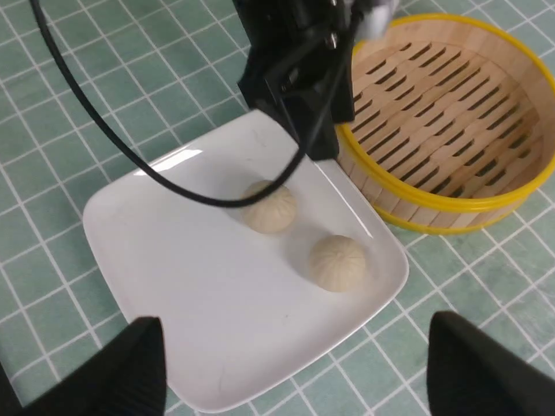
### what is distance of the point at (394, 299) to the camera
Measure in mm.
The camera is 493 mm from the point at (394, 299).

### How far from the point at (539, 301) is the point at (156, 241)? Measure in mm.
I get 368 mm.

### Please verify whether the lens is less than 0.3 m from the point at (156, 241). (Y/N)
N.

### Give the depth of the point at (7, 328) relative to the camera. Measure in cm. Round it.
Maybe 46 cm.

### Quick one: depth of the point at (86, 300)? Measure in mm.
It's about 476 mm away.

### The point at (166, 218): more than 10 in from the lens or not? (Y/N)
Y.

